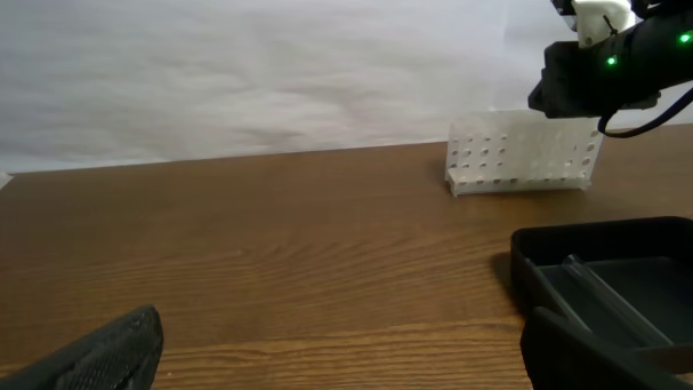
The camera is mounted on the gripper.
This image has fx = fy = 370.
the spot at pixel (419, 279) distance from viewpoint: 0.359 meters
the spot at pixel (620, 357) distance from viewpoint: 0.072 meters
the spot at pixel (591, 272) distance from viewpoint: 0.351 meters
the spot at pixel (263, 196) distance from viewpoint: 0.510 meters
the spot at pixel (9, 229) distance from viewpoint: 0.468 meters
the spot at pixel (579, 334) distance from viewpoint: 0.081 meters
